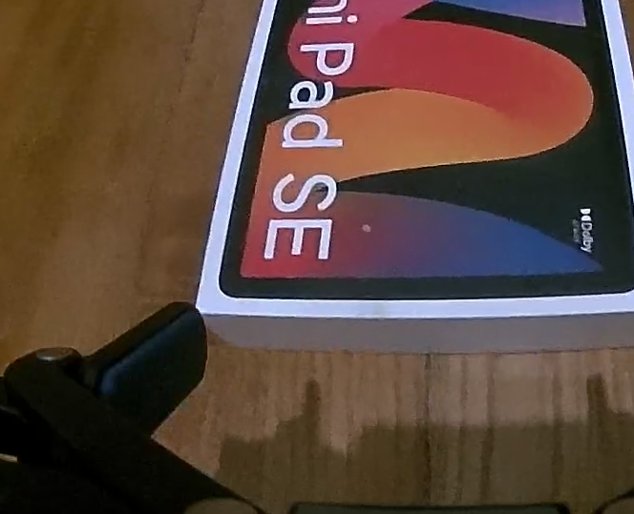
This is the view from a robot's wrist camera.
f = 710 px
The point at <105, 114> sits 37.9 centimetres from the camera.
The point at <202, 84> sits 37.2 centimetres from the camera.
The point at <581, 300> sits 23.2 centimetres from the camera.
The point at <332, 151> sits 28.3 centimetres from the camera.
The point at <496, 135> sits 26.8 centimetres from the camera.
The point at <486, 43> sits 28.9 centimetres from the camera.
